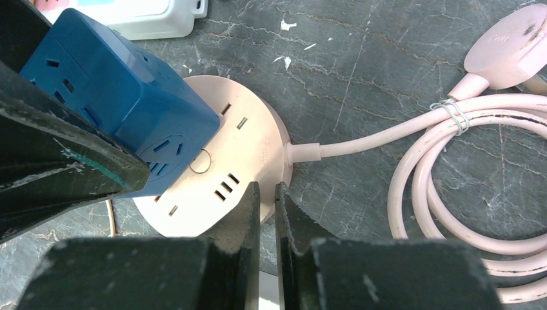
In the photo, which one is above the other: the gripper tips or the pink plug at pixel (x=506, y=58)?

In the photo, the pink plug at pixel (x=506, y=58) is above the gripper tips.

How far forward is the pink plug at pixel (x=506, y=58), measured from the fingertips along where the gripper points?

Approximately 38 mm.

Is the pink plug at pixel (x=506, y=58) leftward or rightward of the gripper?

The pink plug at pixel (x=506, y=58)? right.

